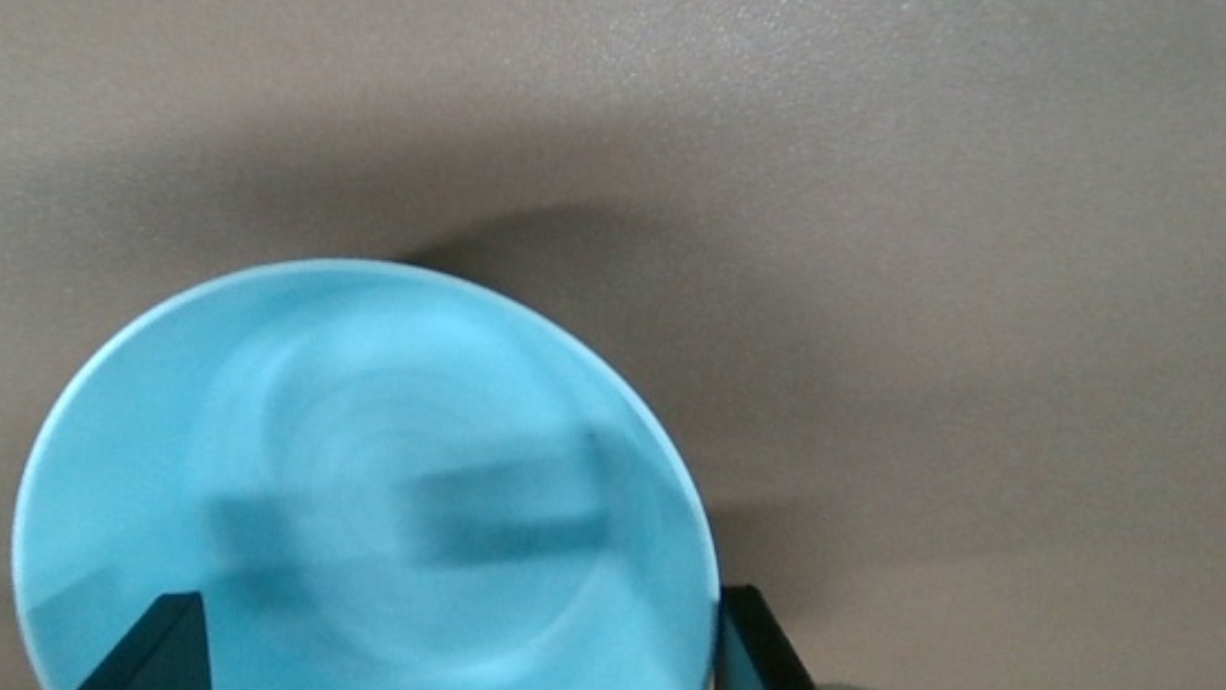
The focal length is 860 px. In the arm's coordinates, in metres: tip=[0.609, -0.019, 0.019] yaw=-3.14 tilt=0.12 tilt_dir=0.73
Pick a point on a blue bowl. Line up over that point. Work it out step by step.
Blue bowl: at (432, 519)
Going straight down, the gripper lands at: (477, 557)
Error right in the image ≈ -0.009 m
Error up in the image ≈ 0.009 m
Image right, in the arm's axes = (cos(yaw), sin(yaw)) = (cos(-3.14), sin(-3.14)) = (-1.000, -0.002)
Image up, in the arm's axes = (-sin(yaw), cos(yaw)) = (0.002, -1.000)
Move = error right × image right + error up × image up = -0.009 × (-1.000, -0.002) + 0.009 × (0.002, -1.000) = (0.009, -0.009) m
Goal = tip + move = (0.609, -0.019) + (0.009, -0.009) = (0.618, -0.028) m
Distance to move = √(0.009² + (-0.009)²) = 0.013 m
Lined up already (within 0.02 m)? 0.013 < 0.02, so yes
